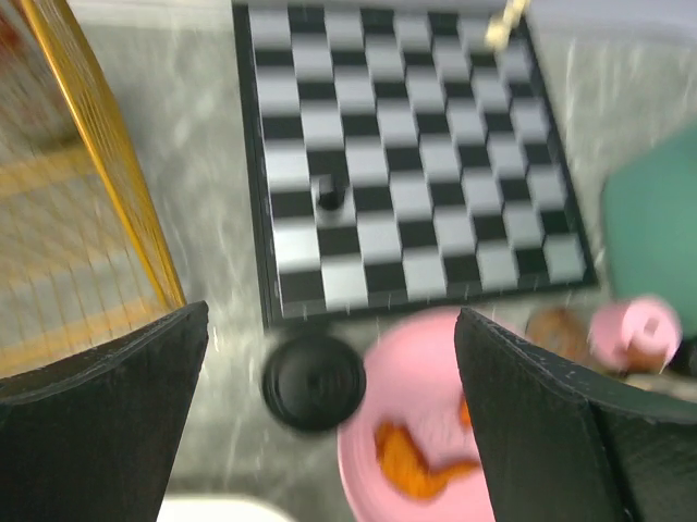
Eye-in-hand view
the black round lid @ (313, 385) grasp width	60 mm
closest between the black round lid @ (313, 385) and the pink plate @ (415, 386)	the black round lid
the chessboard @ (431, 125) camera range	406 mm
the black round lid @ (313, 385) ↔ the chessboard @ (431, 125) distance	278 mm
